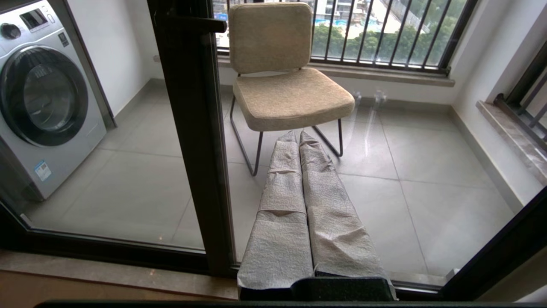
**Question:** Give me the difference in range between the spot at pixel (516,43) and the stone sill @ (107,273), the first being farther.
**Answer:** That's about 38 cm.

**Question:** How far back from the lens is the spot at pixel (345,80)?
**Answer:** The depth is 201 cm.

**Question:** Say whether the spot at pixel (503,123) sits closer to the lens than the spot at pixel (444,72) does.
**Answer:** yes

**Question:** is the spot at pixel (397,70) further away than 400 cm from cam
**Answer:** no

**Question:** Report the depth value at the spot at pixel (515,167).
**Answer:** Maybe 147 cm.

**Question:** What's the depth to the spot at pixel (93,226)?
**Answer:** Somewhere near 131 cm.

